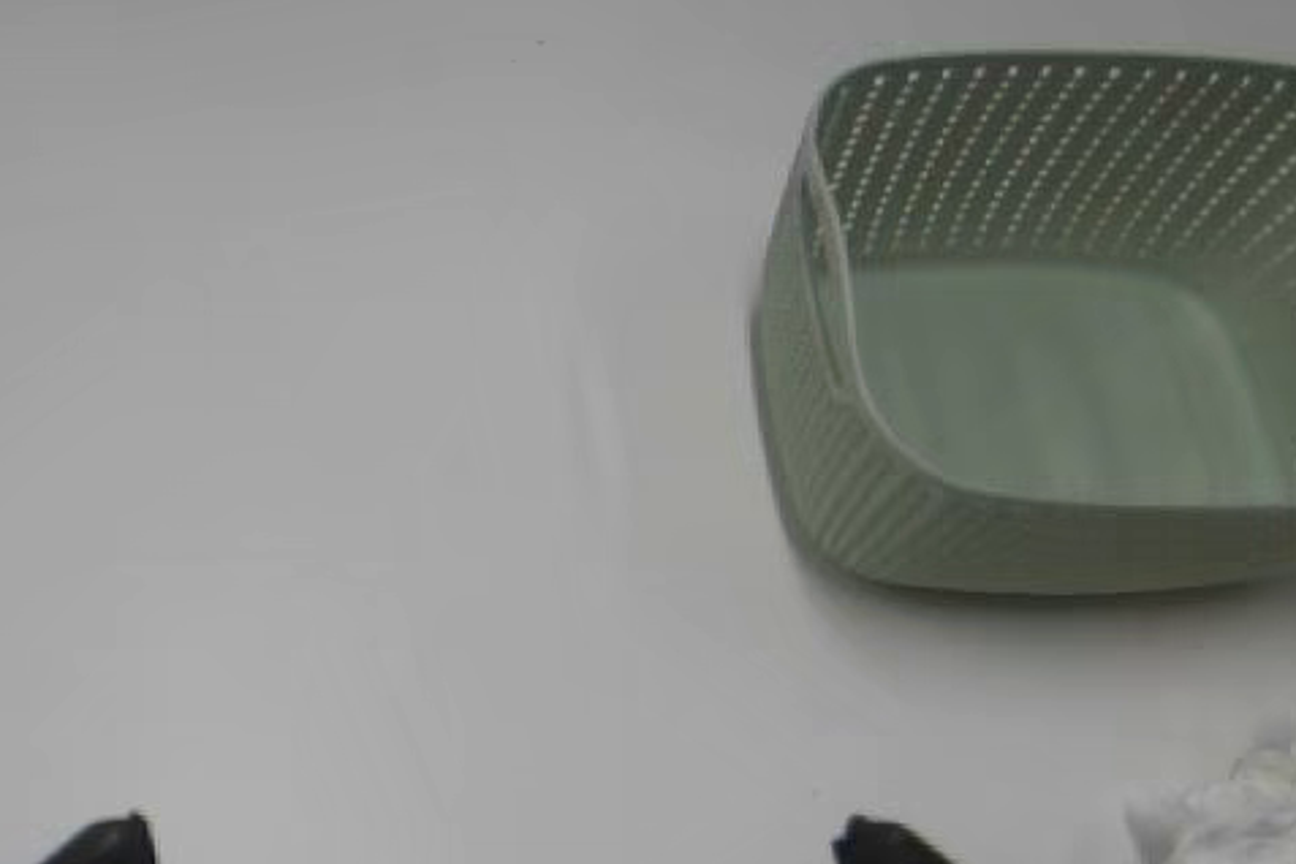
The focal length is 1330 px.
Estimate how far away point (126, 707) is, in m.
0.394
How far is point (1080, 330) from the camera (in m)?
0.481
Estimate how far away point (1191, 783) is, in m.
0.426
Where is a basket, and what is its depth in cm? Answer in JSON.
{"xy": [1047, 308], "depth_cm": 48.3}
